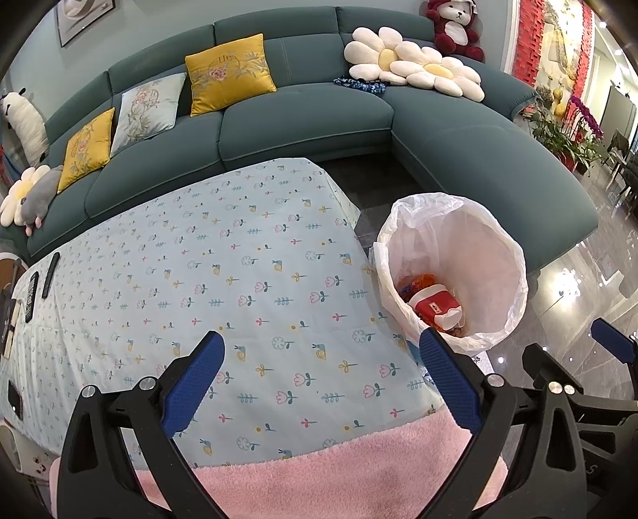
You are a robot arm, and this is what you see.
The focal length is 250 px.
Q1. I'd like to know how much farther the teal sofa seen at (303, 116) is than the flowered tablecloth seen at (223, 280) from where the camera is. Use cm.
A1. approximately 46.1 cm

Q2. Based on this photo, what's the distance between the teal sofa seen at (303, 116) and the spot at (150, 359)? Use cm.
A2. approximately 87.8 cm

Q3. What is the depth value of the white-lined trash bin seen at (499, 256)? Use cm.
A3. approximately 34.1 cm

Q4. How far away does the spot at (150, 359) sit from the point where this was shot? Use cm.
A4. approximately 26.6 cm

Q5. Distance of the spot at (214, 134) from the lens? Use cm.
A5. approximately 79.5 cm

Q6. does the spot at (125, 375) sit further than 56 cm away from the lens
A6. no

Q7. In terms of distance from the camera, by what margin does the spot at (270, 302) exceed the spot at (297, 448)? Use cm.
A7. approximately 10.9 cm

